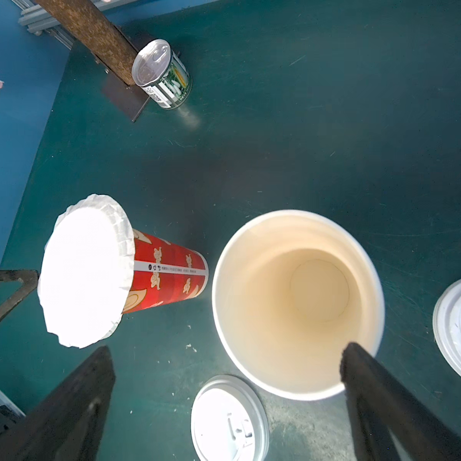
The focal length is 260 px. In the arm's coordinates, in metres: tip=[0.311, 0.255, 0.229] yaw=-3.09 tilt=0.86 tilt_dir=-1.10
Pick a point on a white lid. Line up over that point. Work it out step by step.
White lid: at (230, 429)
Where the gripper would land: (306, 324)
Offset right in the image ≈ -0.086 m
Offset up in the image ≈ -0.102 m
Image right, in the arm's axes = (cos(yaw), sin(yaw)) = (cos(-3.09), sin(-3.09)) = (-0.999, -0.052)
Image up, in the arm's axes = (-sin(yaw), cos(yaw)) = (0.052, -0.999)
Move = offset right × image right + offset up × image up = -0.086 × (-0.999, -0.052) + (-0.102) × (0.052, -0.999) = (0.081, 0.106) m
Target = tip + move = (0.311, 0.255) + (0.081, 0.106) = (0.392, 0.361) m
Length of the move = √(0.081² + 0.106²) = 0.133 m
Lined up already (within 0.02 m)? 0.133 ≥ 0.02, so no
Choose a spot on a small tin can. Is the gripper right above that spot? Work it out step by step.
Small tin can: at (161, 74)
Where the gripper would land: (306, 324)
Offset right in the image ≈ -0.170 m
Offset up in the image ≈ 0.321 m
Image right, in the arm's axes = (cos(yaw), sin(yaw)) = (cos(-3.09), sin(-3.09)) = (-0.999, -0.052)
Image up, in the arm's axes = (-sin(yaw), cos(yaw)) = (0.052, -0.999)
Move = offset right × image right + offset up × image up = -0.170 × (-0.999, -0.052) + 0.321 × (0.052, -0.999) = (0.187, -0.312) m
Target = tip + move = (0.311, 0.255) + (0.187, -0.312) = (0.498, -0.057) m
Length of the move = √(0.187² + (-0.312)²) = 0.364 m
Lined up (within 0.02 m)? 0.364 ≥ 0.02, so no
